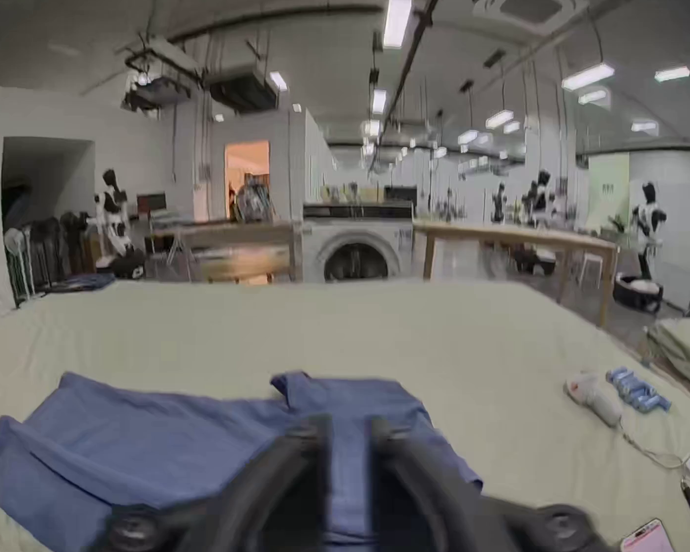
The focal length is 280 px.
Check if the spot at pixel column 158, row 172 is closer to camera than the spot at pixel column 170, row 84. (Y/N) N
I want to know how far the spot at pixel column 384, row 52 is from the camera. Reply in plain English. It's about 618cm away.
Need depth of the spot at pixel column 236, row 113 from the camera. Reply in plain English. Maybe 569cm.
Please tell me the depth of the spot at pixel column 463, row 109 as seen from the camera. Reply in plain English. About 730cm.
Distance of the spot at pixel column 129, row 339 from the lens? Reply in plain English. Close to 54cm.
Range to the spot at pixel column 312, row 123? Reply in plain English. Looks like 642cm.
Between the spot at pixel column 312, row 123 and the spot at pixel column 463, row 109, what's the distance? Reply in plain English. Close to 479cm.
